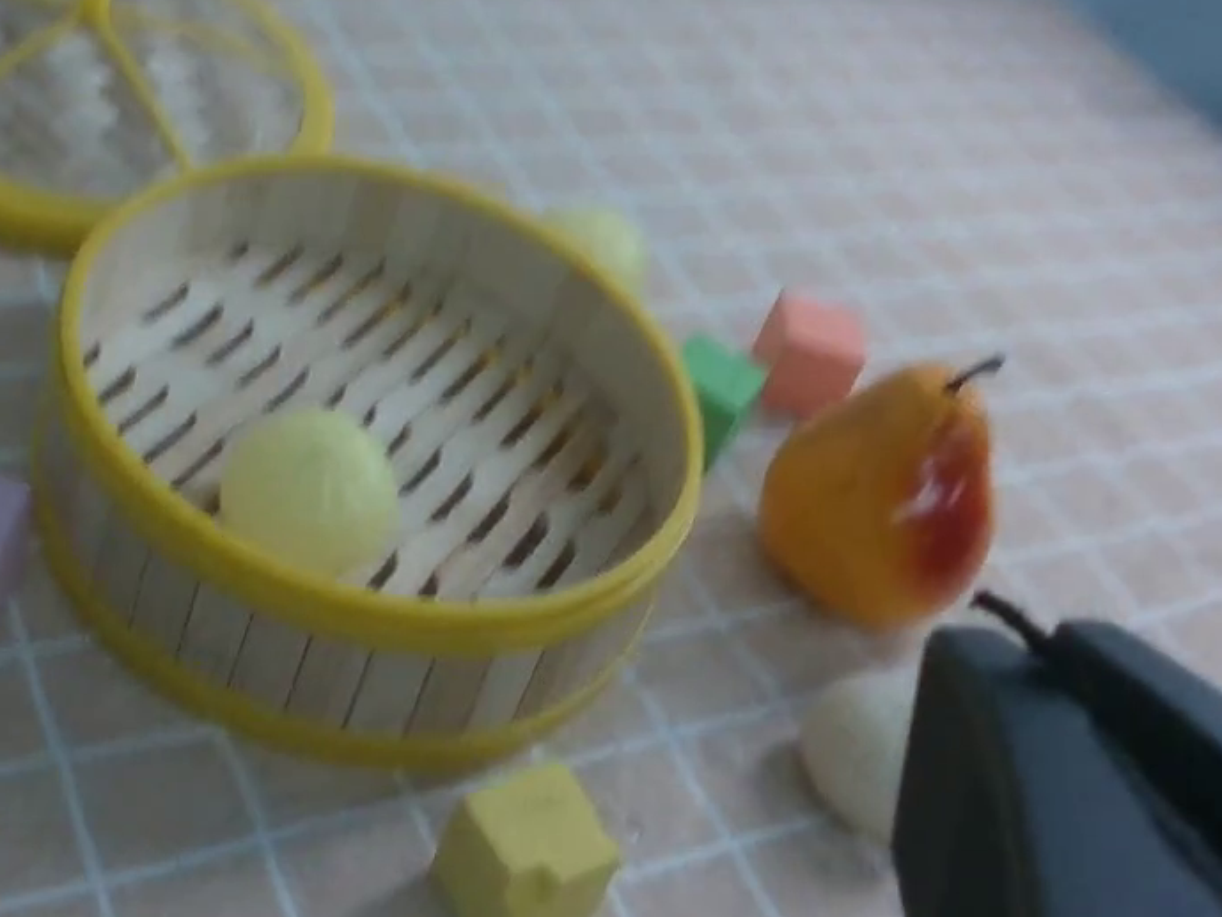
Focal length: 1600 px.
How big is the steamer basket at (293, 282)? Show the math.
Real size ≈ 20.7 cm
Opposite edges: (42, 411), (692, 516)
Size in the image = √((692 - 42)² + (516 - 411)²) = 658 px
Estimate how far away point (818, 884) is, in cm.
50.3
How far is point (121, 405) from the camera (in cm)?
52.4
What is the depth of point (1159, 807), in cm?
9.3
